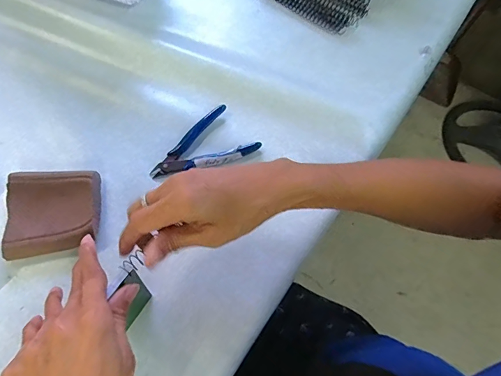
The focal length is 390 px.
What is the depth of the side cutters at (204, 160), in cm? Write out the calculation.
Endpoints: (150, 172), (226, 107)
True size ≈ 11.3 cm
Size in the image = √((226 - 150)² + (172 - 107)²) = 100 px
Depth = focal length · true size / size in the image = 390 · 11.3 / 100 = 44.1 cm
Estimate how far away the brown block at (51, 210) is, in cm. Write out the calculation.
Endpoints: (7, 215), (100, 215)
True size ≈ 9.3 cm
Size in the image = 100 - 7 = 93 px
Depth = focal length · true size / size in the image = 390 · 9.3 / 93 = 39.0 cm
